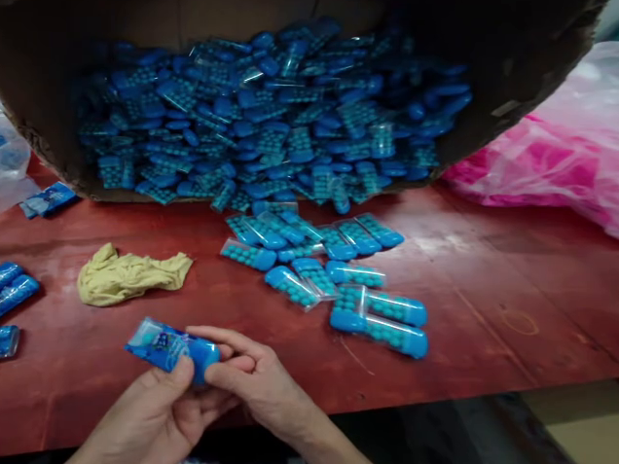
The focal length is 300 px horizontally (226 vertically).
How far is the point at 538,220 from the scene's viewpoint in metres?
0.638

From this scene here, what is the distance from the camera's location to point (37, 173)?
41.2cm

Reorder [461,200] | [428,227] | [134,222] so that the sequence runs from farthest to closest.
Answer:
[461,200], [428,227], [134,222]

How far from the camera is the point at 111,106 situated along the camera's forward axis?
384mm

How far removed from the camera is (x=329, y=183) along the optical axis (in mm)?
501

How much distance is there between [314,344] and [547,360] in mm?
252

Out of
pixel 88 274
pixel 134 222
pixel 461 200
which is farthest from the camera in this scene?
pixel 461 200

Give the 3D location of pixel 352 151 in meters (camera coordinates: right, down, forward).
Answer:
(0.064, -0.167, 0.510)

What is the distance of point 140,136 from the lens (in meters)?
0.428

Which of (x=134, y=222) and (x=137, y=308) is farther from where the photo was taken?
(x=134, y=222)

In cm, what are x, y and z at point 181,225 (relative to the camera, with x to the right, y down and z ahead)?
(-18.6, -0.8, 43.1)

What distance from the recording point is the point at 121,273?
1.083 feet

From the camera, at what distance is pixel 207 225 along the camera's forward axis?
1.447 feet

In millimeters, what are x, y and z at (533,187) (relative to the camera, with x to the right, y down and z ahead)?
(314, -97, 595)

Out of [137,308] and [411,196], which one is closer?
[137,308]

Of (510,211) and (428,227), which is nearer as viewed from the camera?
(428,227)

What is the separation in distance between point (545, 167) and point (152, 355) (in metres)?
0.622

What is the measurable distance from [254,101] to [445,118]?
0.270m

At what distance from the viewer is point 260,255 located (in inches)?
16.41

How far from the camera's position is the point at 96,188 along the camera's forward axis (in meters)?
0.398

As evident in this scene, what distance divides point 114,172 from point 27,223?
0.560 feet

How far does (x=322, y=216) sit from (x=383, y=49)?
35.9cm

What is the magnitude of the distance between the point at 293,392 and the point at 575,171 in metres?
0.578
